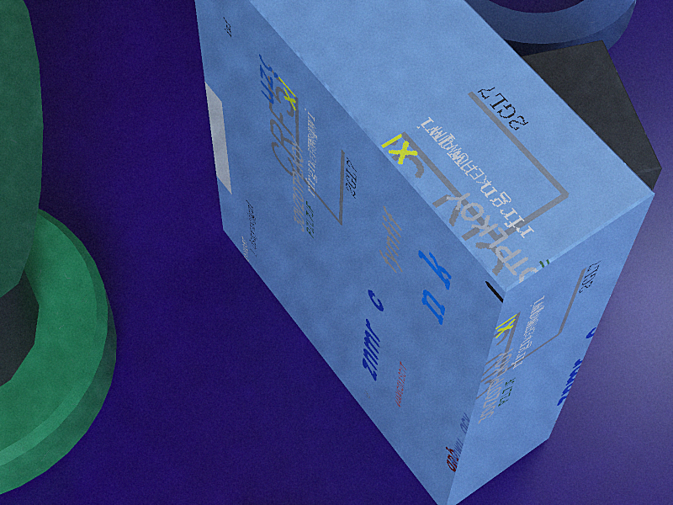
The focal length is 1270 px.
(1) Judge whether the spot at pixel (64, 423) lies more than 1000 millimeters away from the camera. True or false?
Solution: False
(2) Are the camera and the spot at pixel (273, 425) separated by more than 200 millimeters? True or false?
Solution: True
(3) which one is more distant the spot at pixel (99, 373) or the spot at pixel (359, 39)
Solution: The spot at pixel (99, 373)
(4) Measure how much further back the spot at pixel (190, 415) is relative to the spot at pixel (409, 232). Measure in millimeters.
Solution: 151 millimeters
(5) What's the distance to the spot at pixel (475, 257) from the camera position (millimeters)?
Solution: 358 millimeters
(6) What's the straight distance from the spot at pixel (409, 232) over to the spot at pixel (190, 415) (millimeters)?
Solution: 189 millimeters
